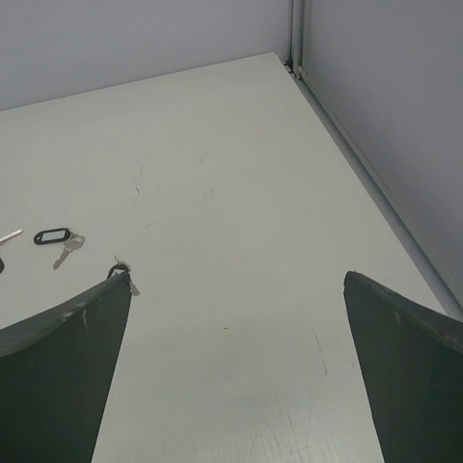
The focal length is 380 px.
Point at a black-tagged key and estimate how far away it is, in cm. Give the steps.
Location: (57, 235)
Edges: (34, 238), (70, 233)
Apparent span = √((70 - 34)² + (238 - 233)²) = 36 px
True span ≈ 4.8 cm
Distance = focal length × true span / apparent span = 380 × 4.8 / 36 = 50.7 cm
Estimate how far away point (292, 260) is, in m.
0.430
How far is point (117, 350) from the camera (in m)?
0.134
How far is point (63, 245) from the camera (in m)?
0.470
